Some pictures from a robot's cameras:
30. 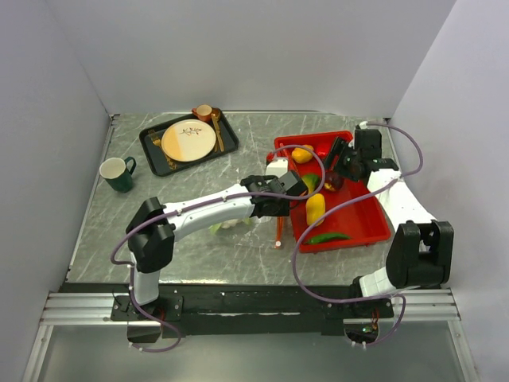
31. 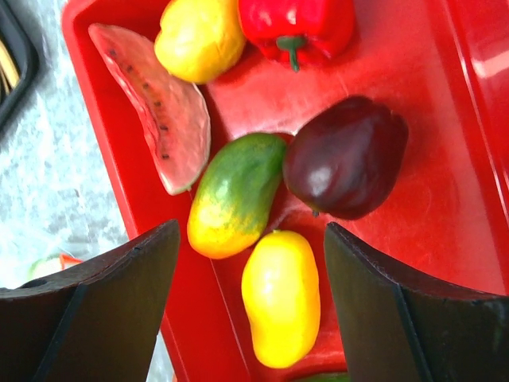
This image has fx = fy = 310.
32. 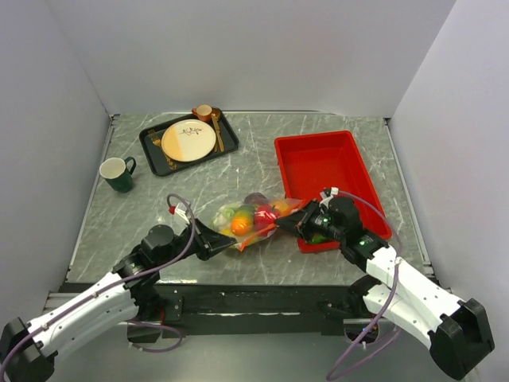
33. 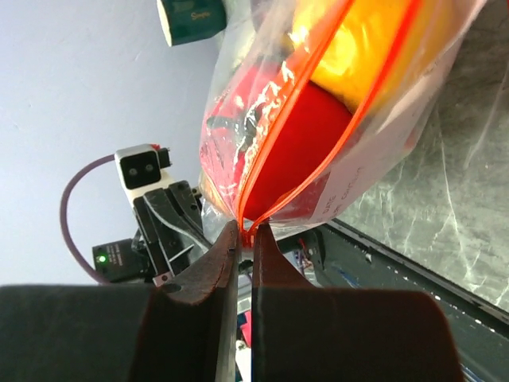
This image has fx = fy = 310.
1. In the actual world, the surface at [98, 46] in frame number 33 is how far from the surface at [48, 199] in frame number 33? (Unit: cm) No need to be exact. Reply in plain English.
That's roughly 36 cm.
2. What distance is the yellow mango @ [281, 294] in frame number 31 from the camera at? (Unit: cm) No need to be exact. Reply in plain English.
About 24 cm.
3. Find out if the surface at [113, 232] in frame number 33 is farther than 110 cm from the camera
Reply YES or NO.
NO
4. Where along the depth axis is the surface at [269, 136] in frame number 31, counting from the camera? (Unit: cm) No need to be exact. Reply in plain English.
That's 24 cm.
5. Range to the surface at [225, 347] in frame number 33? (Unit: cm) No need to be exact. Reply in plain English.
Looks like 7 cm.
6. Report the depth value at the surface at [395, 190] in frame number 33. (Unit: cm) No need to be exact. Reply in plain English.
29 cm from the camera.
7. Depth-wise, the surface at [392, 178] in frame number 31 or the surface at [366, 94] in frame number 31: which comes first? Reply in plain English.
Closer: the surface at [392, 178] in frame number 31
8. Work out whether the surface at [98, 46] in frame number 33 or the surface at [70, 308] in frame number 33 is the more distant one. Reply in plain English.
The more distant is the surface at [98, 46] in frame number 33.
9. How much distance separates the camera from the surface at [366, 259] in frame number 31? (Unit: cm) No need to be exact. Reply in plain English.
Approximately 10 cm.
